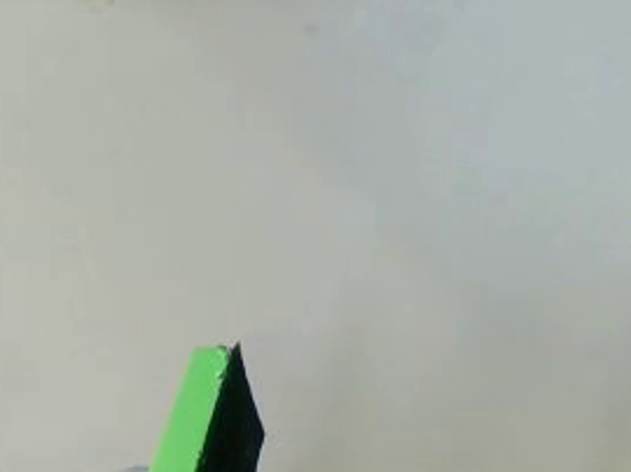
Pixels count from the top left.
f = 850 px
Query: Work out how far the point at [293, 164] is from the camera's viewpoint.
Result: 305 mm.
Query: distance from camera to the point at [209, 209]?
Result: 313 mm.
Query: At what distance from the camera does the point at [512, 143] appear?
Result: 287 mm.
